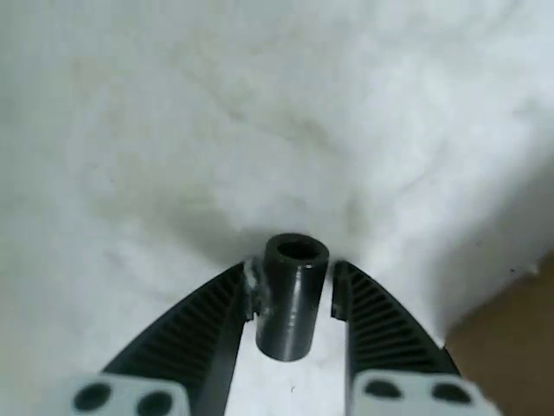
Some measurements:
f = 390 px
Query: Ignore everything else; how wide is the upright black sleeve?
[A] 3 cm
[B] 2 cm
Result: [B] 2 cm
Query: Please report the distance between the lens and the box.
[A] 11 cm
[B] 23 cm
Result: [A] 11 cm
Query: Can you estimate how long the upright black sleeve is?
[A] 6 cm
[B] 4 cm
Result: [B] 4 cm
